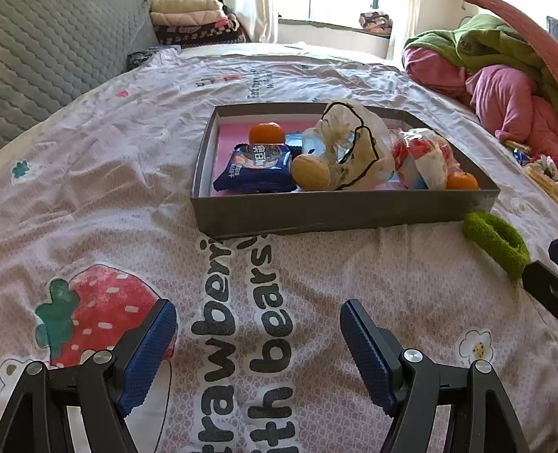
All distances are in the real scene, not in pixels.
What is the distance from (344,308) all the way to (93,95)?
0.76 meters

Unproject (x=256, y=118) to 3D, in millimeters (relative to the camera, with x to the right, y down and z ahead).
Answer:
(-30, -154, 351)

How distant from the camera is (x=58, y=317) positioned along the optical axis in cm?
12.2

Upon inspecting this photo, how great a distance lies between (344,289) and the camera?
0.15 meters

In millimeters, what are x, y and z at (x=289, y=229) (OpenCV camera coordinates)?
(7, 3, 193)

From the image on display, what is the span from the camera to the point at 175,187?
0.24 m

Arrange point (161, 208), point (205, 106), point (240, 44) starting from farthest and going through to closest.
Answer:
1. point (240, 44)
2. point (205, 106)
3. point (161, 208)

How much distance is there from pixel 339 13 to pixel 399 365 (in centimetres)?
318.0

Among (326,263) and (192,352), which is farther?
(326,263)

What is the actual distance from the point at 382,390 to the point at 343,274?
10.0 centimetres

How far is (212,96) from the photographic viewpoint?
1.442ft

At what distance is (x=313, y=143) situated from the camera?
23.2cm

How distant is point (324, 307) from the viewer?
0.15m

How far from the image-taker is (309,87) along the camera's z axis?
1.701 ft

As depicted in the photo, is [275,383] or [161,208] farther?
[161,208]

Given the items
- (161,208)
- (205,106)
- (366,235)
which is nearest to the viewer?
(366,235)

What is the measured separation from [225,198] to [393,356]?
0.14 meters

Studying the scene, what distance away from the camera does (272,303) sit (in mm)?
146

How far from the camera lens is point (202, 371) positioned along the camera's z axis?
119 mm

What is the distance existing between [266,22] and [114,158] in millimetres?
2532

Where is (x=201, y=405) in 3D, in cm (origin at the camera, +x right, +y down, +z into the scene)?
(-3.7, 8.8, 10.4)

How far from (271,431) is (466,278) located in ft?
0.55

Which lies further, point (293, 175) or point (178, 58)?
point (178, 58)
